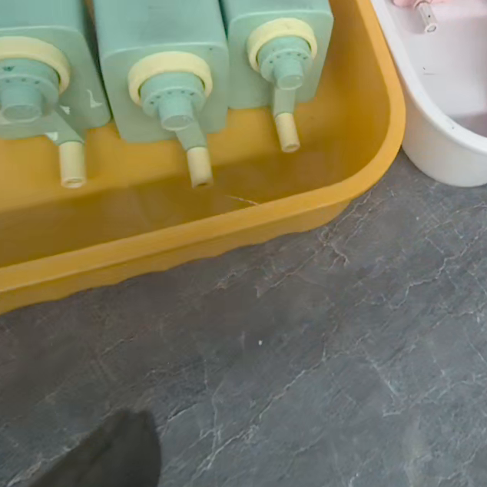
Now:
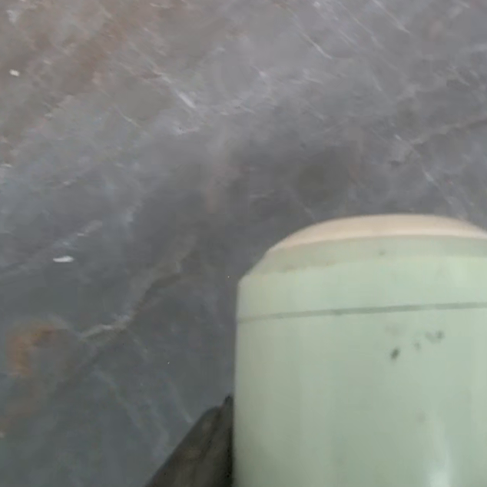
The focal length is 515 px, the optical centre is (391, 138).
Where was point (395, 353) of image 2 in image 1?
out of view
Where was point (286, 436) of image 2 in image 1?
out of view
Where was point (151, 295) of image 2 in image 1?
out of view
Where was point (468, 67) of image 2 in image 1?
out of view
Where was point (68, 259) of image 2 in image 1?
out of view
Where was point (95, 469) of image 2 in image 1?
out of view
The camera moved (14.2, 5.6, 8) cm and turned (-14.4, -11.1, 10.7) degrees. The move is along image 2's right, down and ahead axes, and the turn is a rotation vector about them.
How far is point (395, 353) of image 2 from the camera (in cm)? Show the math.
In image 1: out of view, so can't triangulate
Estimated depth ~ 7.3 cm
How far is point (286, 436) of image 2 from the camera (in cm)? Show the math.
In image 1: out of view, so can't triangulate
Estimated depth ~ 7.4 cm
